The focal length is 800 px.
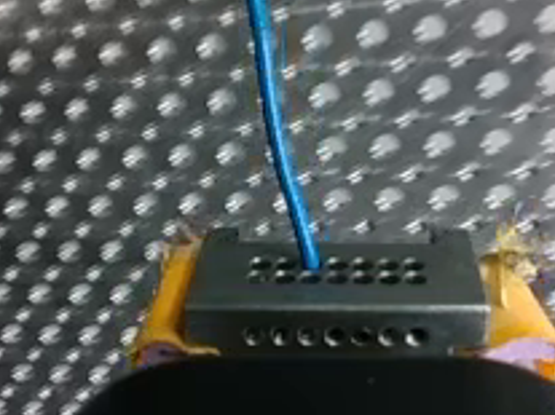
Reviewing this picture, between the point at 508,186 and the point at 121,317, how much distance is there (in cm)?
17.4

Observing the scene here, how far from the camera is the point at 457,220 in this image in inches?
11.42

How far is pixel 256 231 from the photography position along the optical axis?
0.32 meters

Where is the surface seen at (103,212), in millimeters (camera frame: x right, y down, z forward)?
(-72, 2, 337)

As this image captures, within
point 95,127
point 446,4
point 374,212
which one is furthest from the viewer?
point 95,127

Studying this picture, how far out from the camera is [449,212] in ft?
0.95

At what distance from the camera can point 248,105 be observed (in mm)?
300

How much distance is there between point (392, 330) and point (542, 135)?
0.18 metres

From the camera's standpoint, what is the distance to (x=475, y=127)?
0.906ft

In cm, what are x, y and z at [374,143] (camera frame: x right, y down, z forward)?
(3.5, -2.3, 28.9)

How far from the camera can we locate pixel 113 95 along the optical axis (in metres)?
0.32

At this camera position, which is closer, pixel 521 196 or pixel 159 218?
pixel 521 196

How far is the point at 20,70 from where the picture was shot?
326 millimetres

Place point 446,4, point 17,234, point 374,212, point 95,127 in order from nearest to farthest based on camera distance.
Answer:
1. point 446,4
2. point 374,212
3. point 95,127
4. point 17,234

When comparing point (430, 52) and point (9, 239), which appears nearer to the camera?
point (430, 52)

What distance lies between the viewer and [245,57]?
11.58 inches

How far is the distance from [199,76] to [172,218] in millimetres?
60

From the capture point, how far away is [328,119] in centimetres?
29.2

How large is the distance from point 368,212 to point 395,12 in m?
0.07

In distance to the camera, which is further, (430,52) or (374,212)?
(374,212)

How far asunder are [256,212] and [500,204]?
0.307ft

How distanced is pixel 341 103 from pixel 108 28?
0.09 m

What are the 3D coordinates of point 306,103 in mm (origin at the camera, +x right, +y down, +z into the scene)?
(11, -38, 293)
